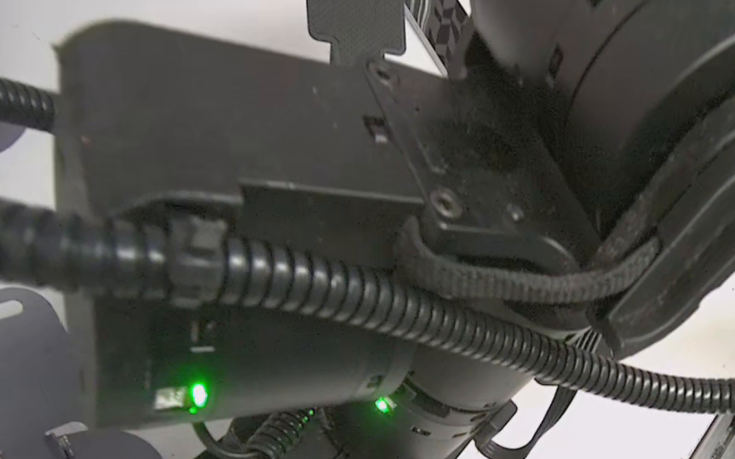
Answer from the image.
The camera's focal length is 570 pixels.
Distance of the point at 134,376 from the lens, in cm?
It's roughly 10.8 cm from the lens.
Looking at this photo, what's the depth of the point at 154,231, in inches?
3.7 in or so.
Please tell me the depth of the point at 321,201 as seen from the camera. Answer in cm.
Somewhere near 10.3 cm.
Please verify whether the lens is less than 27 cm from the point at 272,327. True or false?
True
